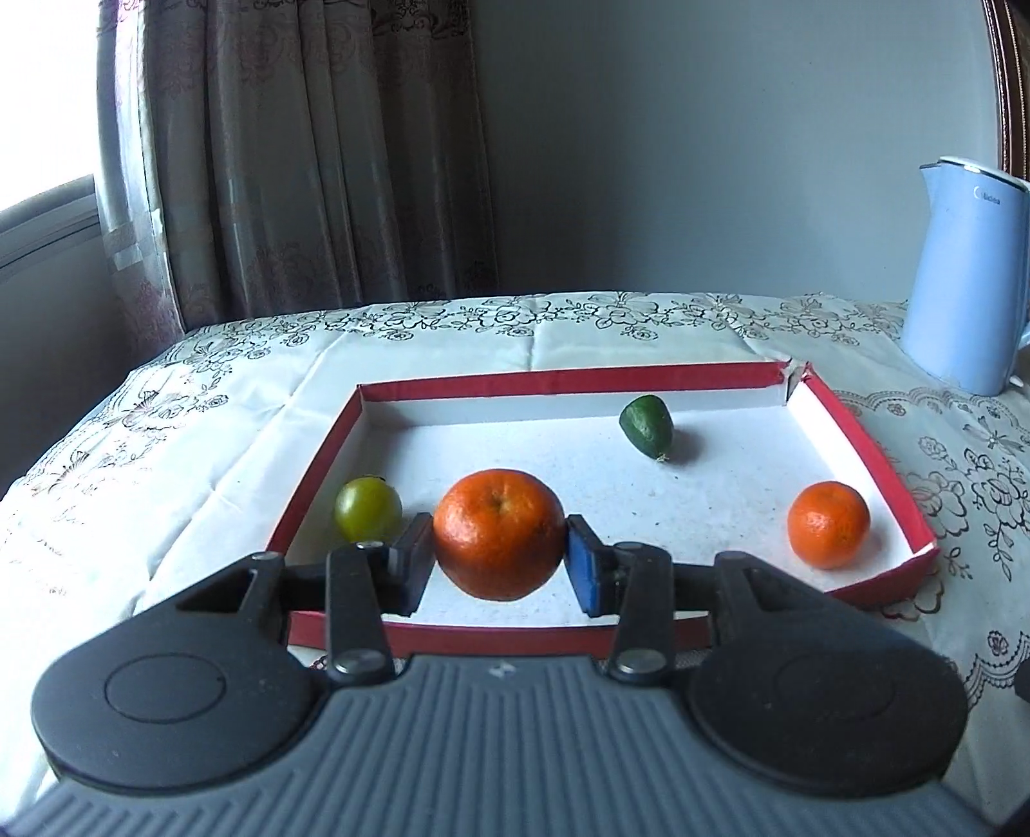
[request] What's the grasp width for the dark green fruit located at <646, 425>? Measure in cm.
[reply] About 2.8cm.
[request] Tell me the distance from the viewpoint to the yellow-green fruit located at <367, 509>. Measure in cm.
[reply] The camera is 22.1cm from the yellow-green fruit located at <367, 509>.
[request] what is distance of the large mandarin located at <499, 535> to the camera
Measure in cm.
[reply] Maybe 12.2cm.
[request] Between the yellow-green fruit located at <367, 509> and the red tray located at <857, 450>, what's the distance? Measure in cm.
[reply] ~27.6cm
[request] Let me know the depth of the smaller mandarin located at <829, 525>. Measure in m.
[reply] It's about 0.176m away.
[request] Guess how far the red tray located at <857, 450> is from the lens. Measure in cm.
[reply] I'd say 22.7cm.
